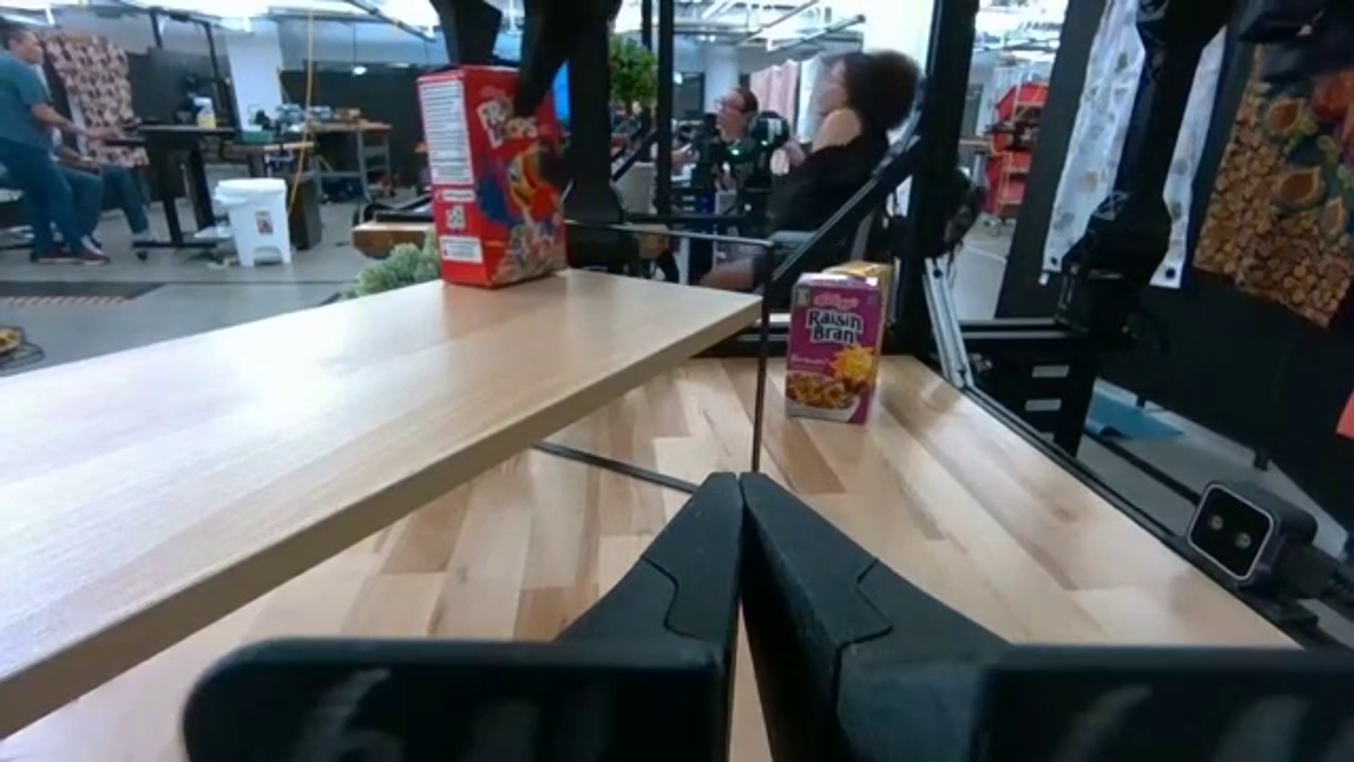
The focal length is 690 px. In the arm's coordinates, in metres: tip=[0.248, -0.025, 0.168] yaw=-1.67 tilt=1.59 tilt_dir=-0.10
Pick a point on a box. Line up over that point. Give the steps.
Box: at (496, 197)
Where the gripper would land: below the picture
Gap right in the picture ≈ -0.117 m
Gap up in the picture ≈ 0.311 m
Picture right, in the arm's axes = (cos(yaw), sin(yaw)) = (cos(-1.67), sin(-1.67)) = (-0.099, -0.995)
Picture up, in the arm's axes = (-sin(yaw), cos(yaw)) = (0.995, -0.099)
Move = gap right · picture right + gap up · picture up = -0.117 · (-0.099, -0.995) + 0.311 · (0.995, -0.099) = (0.321, 0.086) m
Goal = tip + move = (0.248, -0.025) + (0.321, 0.086) = (0.569, 0.061) m
Length of the move = √(0.321² + 0.086²) = 0.332 m
Lined up to begin with (within 0.02 m)? 0.332 ≥ 0.02, so no
